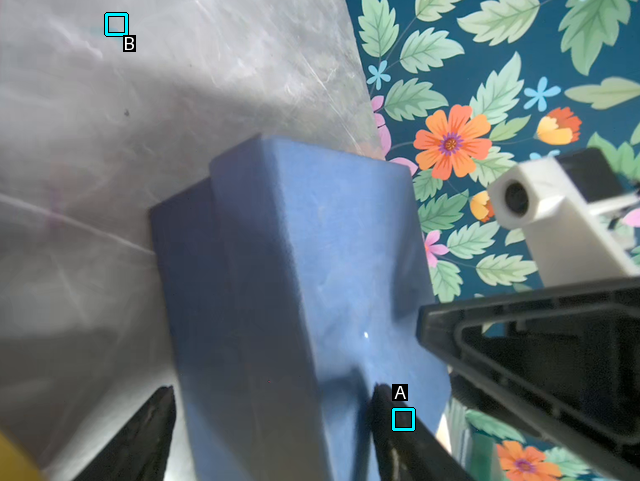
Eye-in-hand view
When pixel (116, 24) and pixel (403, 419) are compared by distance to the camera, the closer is pixel (403, 419).
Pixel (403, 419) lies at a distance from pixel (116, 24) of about 6.9 inches.
